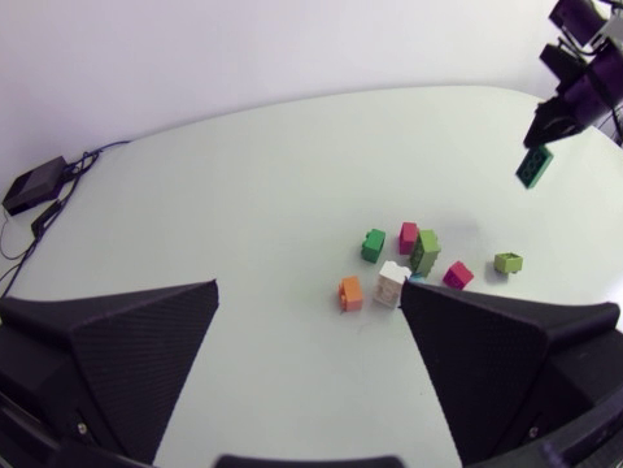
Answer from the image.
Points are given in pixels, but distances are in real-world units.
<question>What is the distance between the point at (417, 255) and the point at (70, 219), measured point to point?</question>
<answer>670 mm</answer>
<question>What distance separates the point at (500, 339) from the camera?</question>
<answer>58 mm</answer>
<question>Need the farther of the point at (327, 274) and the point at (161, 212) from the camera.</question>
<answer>The point at (161, 212)</answer>
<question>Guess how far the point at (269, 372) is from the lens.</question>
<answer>308 mm</answer>
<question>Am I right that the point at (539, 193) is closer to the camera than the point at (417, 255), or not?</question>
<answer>Nope</answer>
